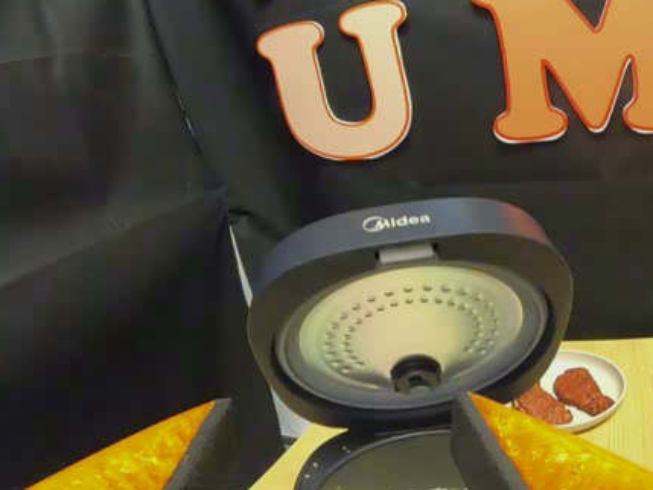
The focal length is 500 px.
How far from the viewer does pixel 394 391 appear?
0.416 metres

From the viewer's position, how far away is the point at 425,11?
2.341ft

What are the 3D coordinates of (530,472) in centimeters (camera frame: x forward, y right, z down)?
(10.0, 4.9, 6.5)

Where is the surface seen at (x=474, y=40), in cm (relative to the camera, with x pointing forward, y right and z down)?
(70.1, 24.3, -37.3)

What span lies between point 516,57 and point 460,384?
583mm

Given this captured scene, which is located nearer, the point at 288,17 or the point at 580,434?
the point at 580,434

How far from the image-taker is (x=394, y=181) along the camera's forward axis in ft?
2.849

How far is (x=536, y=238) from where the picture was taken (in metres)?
0.265

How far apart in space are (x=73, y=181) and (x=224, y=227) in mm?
431

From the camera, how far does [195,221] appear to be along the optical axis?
1084mm

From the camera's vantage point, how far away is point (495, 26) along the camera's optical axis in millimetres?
675

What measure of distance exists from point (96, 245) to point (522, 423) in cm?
86.1

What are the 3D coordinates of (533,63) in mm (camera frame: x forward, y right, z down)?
(674, 333, -321)

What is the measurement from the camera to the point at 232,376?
1.179 m

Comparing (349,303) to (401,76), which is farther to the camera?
(401,76)

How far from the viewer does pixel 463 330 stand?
1.168ft

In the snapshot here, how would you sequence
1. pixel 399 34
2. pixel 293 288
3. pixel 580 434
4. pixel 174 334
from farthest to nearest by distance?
1. pixel 174 334
2. pixel 399 34
3. pixel 580 434
4. pixel 293 288

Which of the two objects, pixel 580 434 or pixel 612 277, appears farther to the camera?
pixel 612 277

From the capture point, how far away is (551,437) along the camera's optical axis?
0.114 m

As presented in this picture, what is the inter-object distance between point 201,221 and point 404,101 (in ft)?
1.864

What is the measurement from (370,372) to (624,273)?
1.947ft

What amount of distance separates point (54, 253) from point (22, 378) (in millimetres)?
253

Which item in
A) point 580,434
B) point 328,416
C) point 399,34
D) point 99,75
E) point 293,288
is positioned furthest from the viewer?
point 99,75
